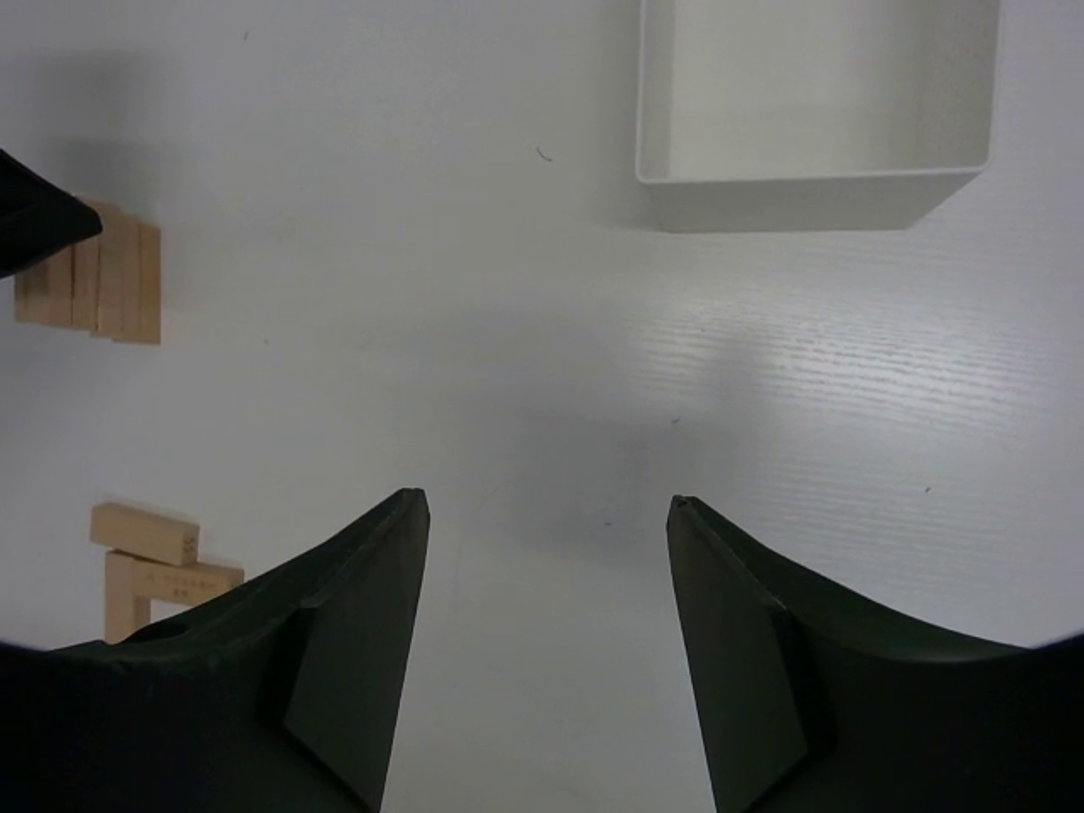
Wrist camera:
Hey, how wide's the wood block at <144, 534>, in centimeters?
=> 2.9 cm or so.
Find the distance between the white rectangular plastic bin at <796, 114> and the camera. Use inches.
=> That's 12.7 in.
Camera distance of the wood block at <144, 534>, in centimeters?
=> Estimated at 42.9 cm.
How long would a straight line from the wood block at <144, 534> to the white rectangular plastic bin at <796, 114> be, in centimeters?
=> Straight line: 45.7 cm.
